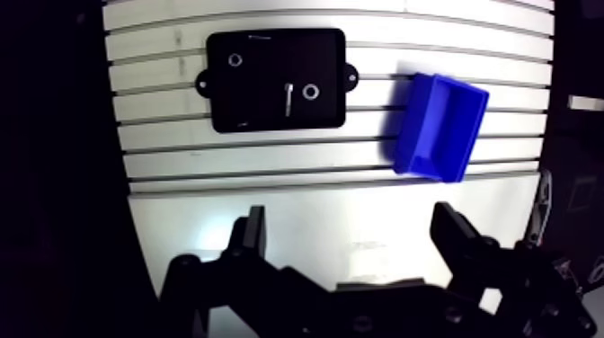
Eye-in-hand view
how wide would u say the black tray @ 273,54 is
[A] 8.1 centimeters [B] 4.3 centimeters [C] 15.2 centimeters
C
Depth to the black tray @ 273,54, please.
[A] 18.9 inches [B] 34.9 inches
A
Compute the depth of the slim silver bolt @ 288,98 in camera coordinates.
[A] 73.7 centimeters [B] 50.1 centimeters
B
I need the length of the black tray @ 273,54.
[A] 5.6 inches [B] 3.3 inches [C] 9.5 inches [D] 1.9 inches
C
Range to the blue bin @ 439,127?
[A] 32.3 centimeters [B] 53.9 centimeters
B
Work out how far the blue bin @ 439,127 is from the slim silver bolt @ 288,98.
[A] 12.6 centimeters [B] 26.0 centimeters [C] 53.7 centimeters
B
